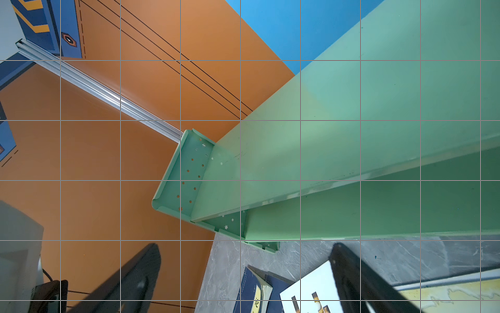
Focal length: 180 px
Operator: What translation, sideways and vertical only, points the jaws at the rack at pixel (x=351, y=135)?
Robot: right 0.095m / up 0.030m
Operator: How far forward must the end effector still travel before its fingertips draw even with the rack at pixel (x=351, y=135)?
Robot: 0.085m
